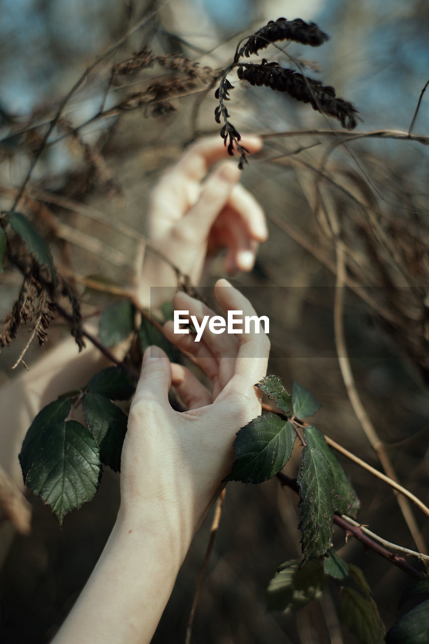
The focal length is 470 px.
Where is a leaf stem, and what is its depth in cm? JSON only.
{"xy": [360, 535], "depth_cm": 30.1}
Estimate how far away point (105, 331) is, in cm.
37.8
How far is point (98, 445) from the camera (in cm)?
29.5
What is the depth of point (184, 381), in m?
0.363
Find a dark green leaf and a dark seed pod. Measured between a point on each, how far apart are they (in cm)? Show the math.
Dark green leaf: at (315, 503), depth ≈ 27.1 cm
Dark seed pod: at (300, 89), depth ≈ 25.9 cm
Difference in the image plane ≈ 23.2 cm
Depth difference = 27.1 - 25.9 = 1.2 cm
Straight-line distance = √(difference in the image plane² + depth difference²) = √(23.2² + 1.2²) = 23.2 cm
